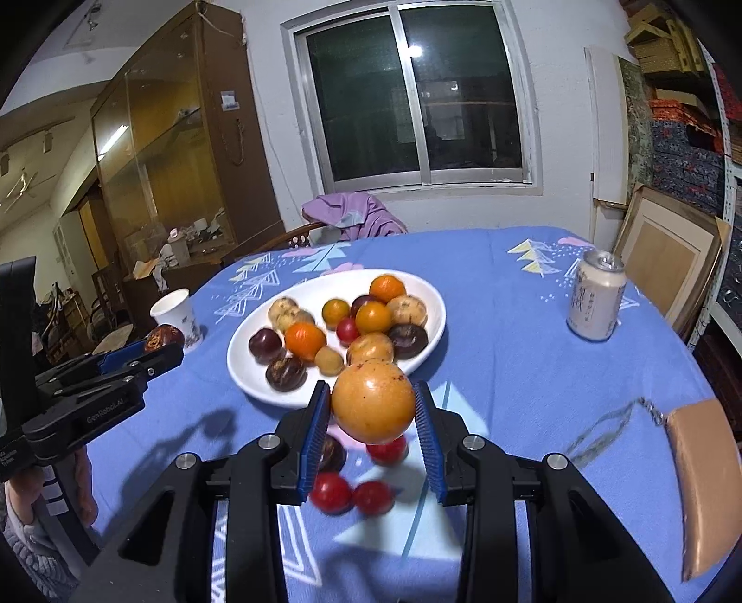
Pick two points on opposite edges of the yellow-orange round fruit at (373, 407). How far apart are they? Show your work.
True size: about 3.6 cm
Endpoints: (373, 359), (373, 444)
Size in the image = 444 - 359 = 85 px
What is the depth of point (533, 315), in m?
0.320
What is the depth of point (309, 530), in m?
0.160
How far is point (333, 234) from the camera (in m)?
1.448
